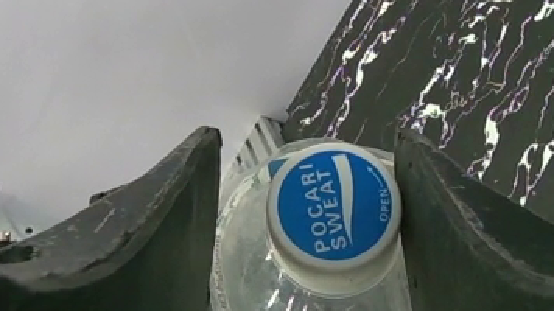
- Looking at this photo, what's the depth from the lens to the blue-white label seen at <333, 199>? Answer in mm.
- 130 millimeters
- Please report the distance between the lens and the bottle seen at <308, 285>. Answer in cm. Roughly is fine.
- 13 centimeters
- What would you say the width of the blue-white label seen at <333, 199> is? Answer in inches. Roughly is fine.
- 1 inch
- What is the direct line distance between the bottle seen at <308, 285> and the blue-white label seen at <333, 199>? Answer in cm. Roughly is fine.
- 2 centimeters
